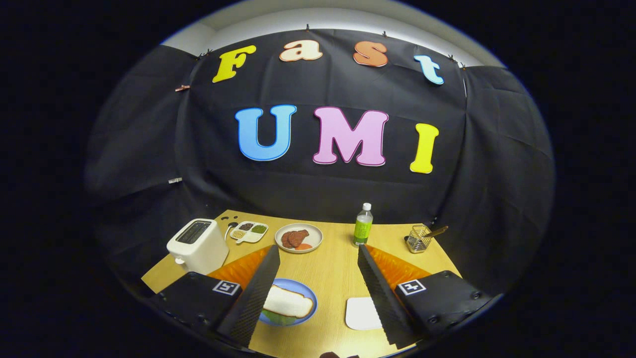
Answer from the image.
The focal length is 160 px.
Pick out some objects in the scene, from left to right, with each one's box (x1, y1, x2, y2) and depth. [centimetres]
- white toaster: [166, 218, 229, 275]; 32.9 cm
- colorful foam letter: [235, 105, 297, 161]; 70.8 cm
- blue plate: [259, 278, 317, 327]; 37.5 cm
- white round plate: [274, 223, 323, 254]; 66.7 cm
- brown meat piece: [288, 230, 309, 248]; 63.0 cm
- colorful foam letter: [313, 107, 389, 166]; 69.8 cm
- green labeled bottle: [353, 203, 373, 247]; 56.3 cm
- metal wire basket: [406, 224, 431, 253]; 54.7 cm
- colorful foam letter: [410, 123, 439, 174]; 73.2 cm

